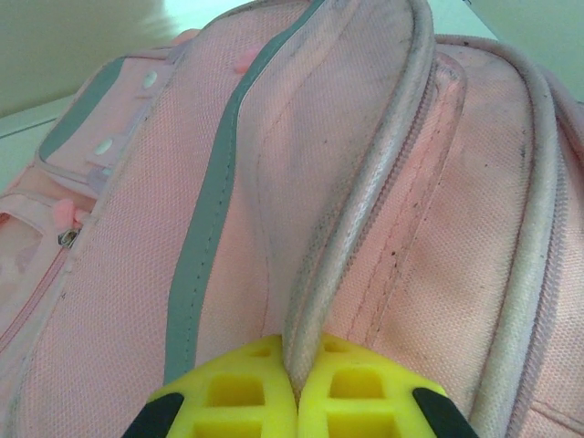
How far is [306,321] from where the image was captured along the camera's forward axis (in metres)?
0.07

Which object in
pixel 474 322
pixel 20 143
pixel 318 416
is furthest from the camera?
pixel 20 143

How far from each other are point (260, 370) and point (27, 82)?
0.43 metres

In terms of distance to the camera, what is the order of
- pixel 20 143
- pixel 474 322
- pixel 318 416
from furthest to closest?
pixel 20 143 → pixel 474 322 → pixel 318 416

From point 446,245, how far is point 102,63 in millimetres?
426

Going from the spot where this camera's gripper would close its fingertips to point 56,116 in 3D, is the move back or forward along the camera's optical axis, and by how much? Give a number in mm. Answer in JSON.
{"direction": "forward", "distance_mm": 280}

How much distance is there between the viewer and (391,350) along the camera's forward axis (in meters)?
0.09

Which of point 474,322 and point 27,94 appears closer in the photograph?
point 474,322

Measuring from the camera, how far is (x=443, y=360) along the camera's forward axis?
8.7cm

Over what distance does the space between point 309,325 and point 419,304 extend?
3.5 centimetres

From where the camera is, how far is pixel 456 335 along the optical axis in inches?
3.45

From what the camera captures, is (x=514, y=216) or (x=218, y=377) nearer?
(x=218, y=377)

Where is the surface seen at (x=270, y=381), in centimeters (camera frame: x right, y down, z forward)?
(-0.4, 3.1, 6.8)

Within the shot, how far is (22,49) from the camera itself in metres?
0.33

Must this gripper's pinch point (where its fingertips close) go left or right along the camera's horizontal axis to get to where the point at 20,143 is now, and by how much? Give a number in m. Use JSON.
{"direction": "left", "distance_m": 0.270}

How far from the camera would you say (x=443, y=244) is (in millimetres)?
98

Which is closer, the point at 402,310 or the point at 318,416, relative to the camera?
the point at 318,416

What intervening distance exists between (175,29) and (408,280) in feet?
1.38

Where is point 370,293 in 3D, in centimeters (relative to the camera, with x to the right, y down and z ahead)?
(2.0, 2.0, 9.2)

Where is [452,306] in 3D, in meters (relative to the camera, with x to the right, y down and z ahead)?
(0.040, 0.023, 0.090)

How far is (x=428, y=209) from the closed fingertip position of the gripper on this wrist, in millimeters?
53

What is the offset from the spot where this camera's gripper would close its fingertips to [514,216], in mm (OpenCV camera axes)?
(57, -35, 1)

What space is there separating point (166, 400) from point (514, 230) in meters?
0.09

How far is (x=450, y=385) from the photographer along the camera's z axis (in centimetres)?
8.5

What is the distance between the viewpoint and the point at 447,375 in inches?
3.38

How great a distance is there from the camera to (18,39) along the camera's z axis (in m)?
0.33

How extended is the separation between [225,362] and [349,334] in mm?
32
